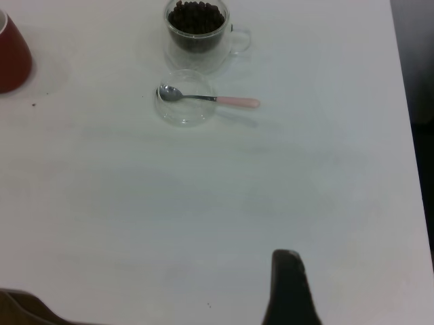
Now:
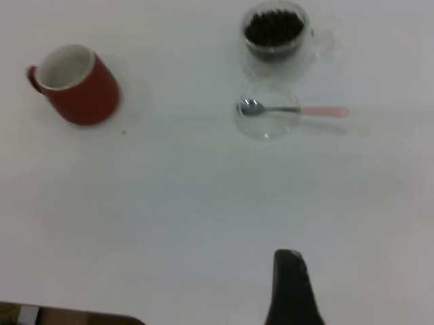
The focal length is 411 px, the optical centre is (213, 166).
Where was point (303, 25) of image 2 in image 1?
[223, 19]
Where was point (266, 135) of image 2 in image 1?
[183, 121]
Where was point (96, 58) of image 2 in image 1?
[9, 21]
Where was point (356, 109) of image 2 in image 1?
[266, 104]
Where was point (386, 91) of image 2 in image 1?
[293, 90]
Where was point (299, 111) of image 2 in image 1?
[215, 100]
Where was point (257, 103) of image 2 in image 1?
[176, 90]
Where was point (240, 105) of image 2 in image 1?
[159, 90]
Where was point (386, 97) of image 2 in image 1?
[293, 96]
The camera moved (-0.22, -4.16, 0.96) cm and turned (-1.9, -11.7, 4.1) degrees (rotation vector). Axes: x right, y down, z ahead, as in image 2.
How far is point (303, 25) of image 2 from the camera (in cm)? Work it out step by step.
Match in image 1: (223, 19)
Lens distortion: small
With the camera's turn undone = (223, 19) rotated by (1.9, 11.7, -4.1) degrees = (298, -4)
Shift in y = -4 - 25 = -29 px
Pixels from centre = -4 - 166 = -170 px
Depth = (focal length * move down - pixels from centre * move ahead) / shift = (411 * (-4.16) - (-170) * 0.96) / (-29) = (-1709.76 - (-163.2)) / (-29) = -1546.56 / (-29) = 53.3 cm
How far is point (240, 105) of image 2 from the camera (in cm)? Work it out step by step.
Match in image 1: (159, 90)
Lens distortion: small
With the camera's turn undone = (159, 90) rotated by (1.9, 11.7, -4.1) degrees = (237, 77)
Shift in y = 77 - 105 = -28 px
Pixels from centre = 77 - 166 = -89 px
Depth = (focal length * move down - pixels from centre * move ahead) / shift = (411 * (-4.16) - (-89) * 0.96) / (-28) = (-1709.76 - (-85.44)) / (-28) = -1624.32 / (-28) = 58.0 cm
